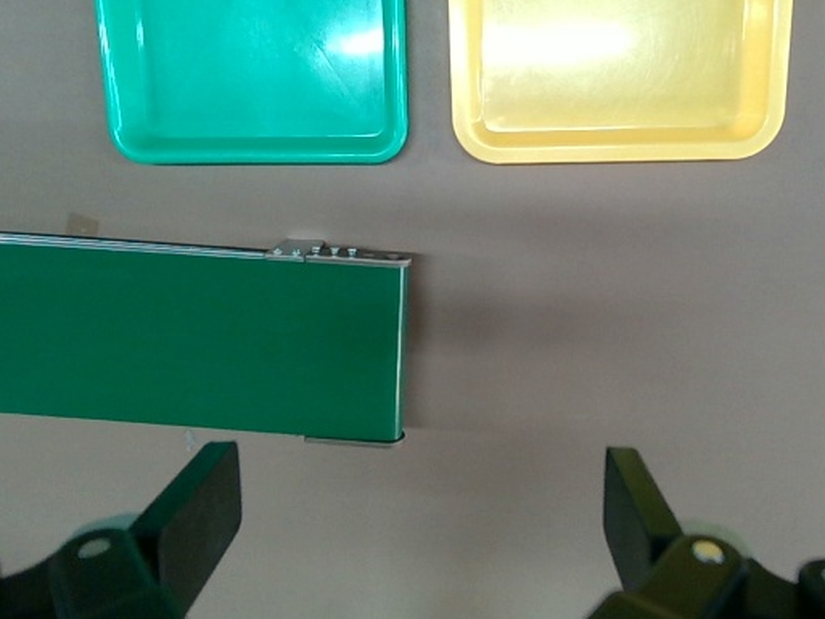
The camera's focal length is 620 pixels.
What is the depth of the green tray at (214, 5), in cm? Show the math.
Physical size ≈ 24.9 cm
Opposite edges: (97, 5), (402, 5)
Size in the image = 402 - 97 = 305 px
Distance = focal length × physical size / size in the image = 620 × 24.9 / 305 = 50.6 cm
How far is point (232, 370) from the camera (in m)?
0.509
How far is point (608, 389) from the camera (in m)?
0.572
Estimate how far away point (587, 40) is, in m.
0.512
